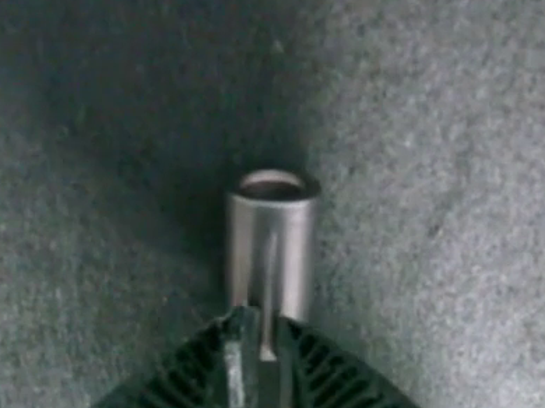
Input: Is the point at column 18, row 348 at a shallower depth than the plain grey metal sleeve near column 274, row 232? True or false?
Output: false
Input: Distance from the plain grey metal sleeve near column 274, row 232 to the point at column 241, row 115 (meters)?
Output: It's about 0.024 meters.
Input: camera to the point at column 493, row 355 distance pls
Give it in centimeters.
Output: The point at column 493, row 355 sits about 13.8 centimeters away.
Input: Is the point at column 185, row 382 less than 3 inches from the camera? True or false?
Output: false
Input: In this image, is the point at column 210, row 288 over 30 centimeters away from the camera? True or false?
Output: false
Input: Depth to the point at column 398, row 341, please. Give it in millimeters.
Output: It's roughly 139 millimeters from the lens.
